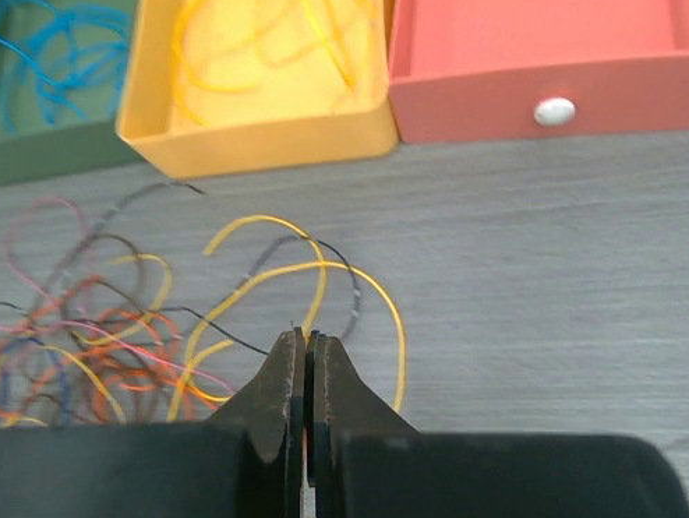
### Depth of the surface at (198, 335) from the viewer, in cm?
Around 36.1 cm

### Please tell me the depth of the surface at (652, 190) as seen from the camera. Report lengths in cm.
Around 32.5 cm

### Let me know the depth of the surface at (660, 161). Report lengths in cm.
Around 32.9 cm

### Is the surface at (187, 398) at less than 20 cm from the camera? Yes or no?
No

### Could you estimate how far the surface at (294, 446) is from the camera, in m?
Around 0.074 m

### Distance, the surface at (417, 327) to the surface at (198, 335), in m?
Around 0.145 m

